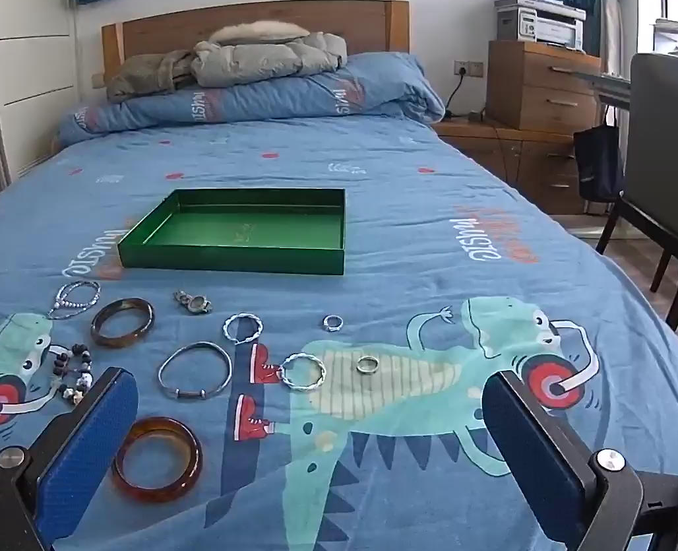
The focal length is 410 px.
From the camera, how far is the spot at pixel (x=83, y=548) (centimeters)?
It's about 20.1 centimeters away.

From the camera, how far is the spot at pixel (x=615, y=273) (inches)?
19.7 inches, roughly.

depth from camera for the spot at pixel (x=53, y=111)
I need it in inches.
The depth is 60.4 inches.

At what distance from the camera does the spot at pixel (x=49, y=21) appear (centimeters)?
Somewhere near 133.4 centimeters.

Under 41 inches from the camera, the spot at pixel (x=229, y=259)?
Yes

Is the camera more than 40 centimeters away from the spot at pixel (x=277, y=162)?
Yes

